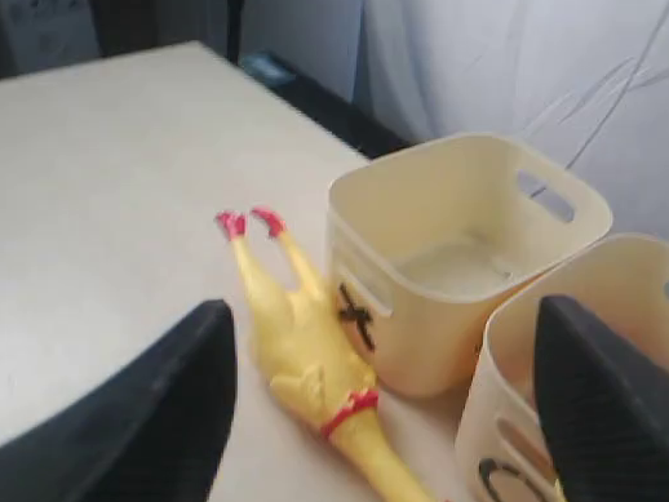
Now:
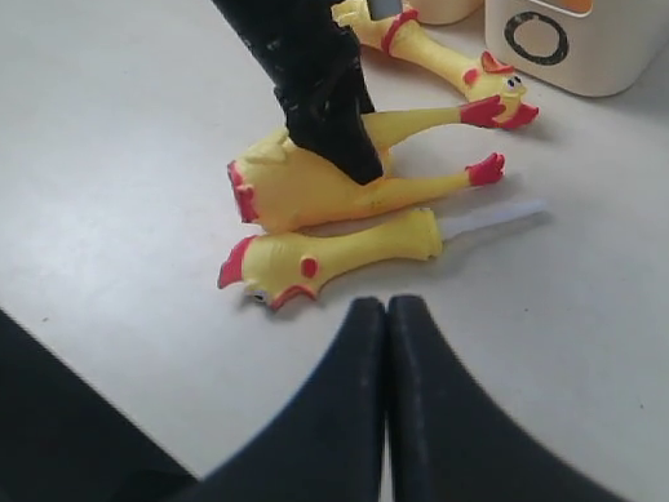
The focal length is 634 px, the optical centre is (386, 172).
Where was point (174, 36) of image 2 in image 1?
[86, 319]
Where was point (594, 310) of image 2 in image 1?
out of view
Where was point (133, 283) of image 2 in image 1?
out of view
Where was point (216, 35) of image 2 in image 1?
[136, 331]
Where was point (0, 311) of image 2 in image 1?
out of view
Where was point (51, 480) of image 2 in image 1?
out of view
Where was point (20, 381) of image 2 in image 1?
out of view
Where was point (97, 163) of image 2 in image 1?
out of view
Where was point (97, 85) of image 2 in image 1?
out of view
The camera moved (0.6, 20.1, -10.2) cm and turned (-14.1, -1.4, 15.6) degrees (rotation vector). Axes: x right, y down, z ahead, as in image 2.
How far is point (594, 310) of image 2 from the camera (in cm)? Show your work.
In image 1: out of view, so can't triangulate
Estimated depth ~ 46.3 cm
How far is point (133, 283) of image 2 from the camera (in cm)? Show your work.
In image 1: out of view, so can't triangulate
Estimated depth ~ 50.0 cm
